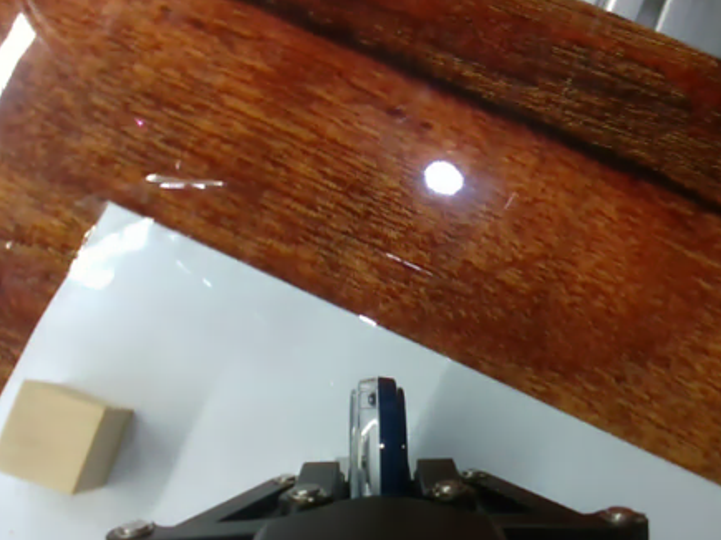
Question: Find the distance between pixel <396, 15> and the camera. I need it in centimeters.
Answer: Looks like 31.6 cm.

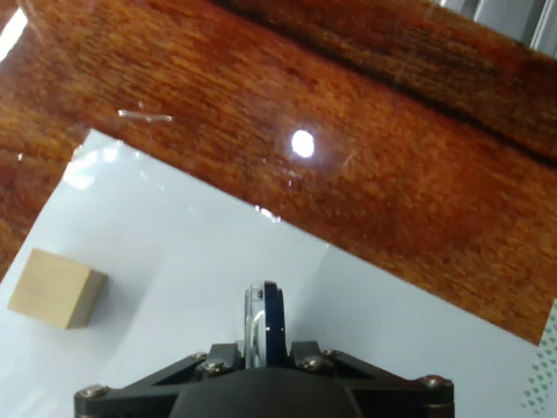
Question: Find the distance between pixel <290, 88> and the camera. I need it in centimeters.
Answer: Looks like 30.5 cm.

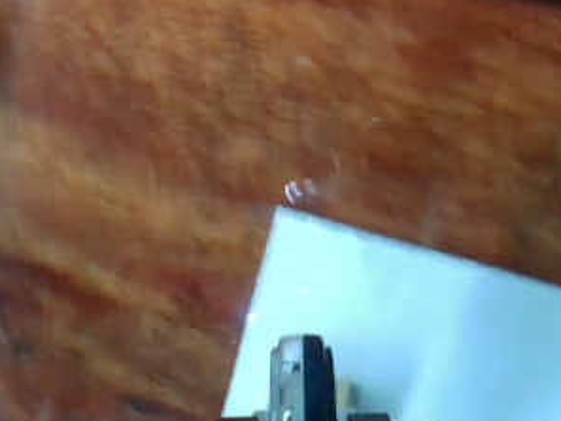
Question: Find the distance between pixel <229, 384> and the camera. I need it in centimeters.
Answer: Looks like 36.1 cm.

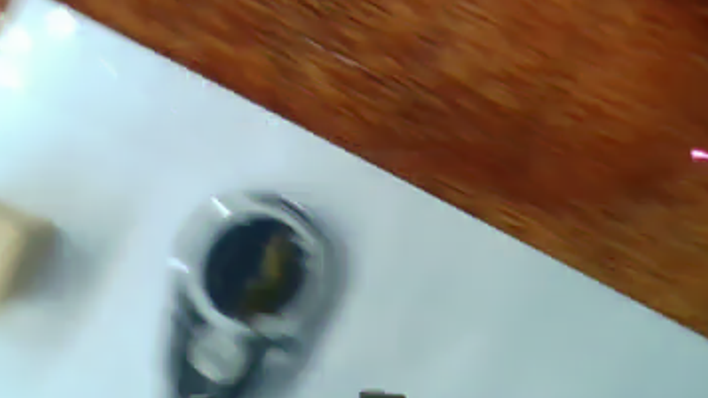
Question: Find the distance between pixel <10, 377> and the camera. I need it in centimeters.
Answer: Looks like 30.8 cm.

